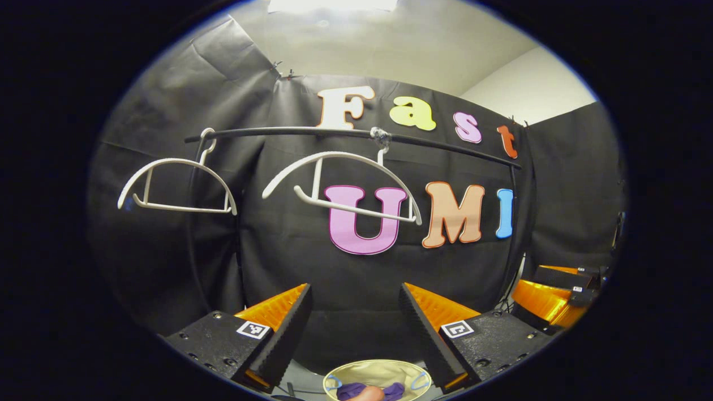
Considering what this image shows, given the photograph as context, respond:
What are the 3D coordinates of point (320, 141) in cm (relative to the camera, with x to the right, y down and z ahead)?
(-15.8, -28.9, 73.3)

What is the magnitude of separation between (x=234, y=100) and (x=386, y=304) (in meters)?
1.105

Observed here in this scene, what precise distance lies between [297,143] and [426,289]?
3.017 feet

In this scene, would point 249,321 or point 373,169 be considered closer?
point 249,321

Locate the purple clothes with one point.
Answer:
[392, 392]

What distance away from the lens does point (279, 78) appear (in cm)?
76.5

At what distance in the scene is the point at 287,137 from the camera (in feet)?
2.349

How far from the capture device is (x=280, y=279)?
590 millimetres

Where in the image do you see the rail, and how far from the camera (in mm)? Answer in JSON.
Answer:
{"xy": [357, 134], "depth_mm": 331}

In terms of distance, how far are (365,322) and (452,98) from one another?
56.86 inches

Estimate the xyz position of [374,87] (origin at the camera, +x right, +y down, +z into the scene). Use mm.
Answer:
(100, -700, 806)

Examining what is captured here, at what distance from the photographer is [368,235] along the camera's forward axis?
69.4 cm

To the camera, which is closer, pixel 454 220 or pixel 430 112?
pixel 454 220

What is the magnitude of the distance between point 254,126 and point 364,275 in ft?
2.713

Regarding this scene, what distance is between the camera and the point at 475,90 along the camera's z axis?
157.3 centimetres

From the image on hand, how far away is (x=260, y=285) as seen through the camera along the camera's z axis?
0.568 meters

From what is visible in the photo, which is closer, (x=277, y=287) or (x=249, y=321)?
(x=249, y=321)

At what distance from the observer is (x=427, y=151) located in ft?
2.393

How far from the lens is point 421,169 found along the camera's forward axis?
717 mm
